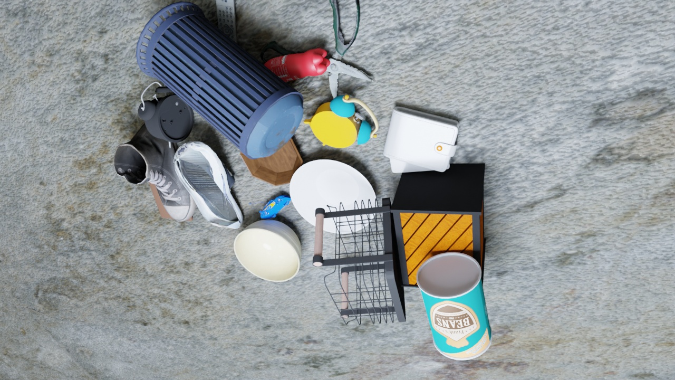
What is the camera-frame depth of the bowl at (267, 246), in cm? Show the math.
Opposite edges: (233, 250), (301, 250)
Physical size parallel to the image plane ≈ 14.7 cm
Apparent size = 301 − 233 = 68 px
Focal length ≈ 480 px
Distance = focal length × physical size / apparent size = 480 × 14.7 / 68 = 103.8 cm
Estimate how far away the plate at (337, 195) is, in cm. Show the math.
Opposite edges: (290, 196), (376, 196)
Physical size parallel to the image plane ≈ 16.8 cm
Apparent size = 376 − 290 = 86 px
Distance = focal length × physical size / apparent size = 480 × 16.8 / 86 = 93.8 cm
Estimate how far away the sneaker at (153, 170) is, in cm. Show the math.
Opposite edges: (118, 145), (195, 209)
Physical size parallel to the image plane ≈ 20.4 cm
Apparent size = √((195 − 118)² + (209 − 145)²) = 100 px
Distance = focal length × physical size / apparent size = 480 × 20.4 / 100 = 97.9 cm
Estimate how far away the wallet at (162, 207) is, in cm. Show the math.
Opposite edges: (148, 184), (192, 220)
Physical size parallel to the image plane ≈ 12.8 cm
Apparent size = √((192 − 148)² + (220 − 184)²) = 57 px
Distance = focal length × physical size / apparent size = 480 × 12.8 / 57 = 107.8 cm
